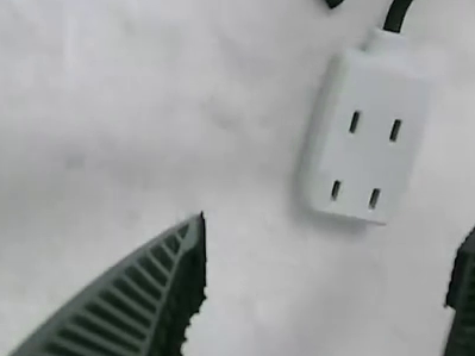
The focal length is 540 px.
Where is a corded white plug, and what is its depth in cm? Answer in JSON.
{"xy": [370, 116], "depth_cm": 16.1}
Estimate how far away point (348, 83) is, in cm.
15.7
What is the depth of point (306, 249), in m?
0.180
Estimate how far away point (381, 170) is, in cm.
16.8
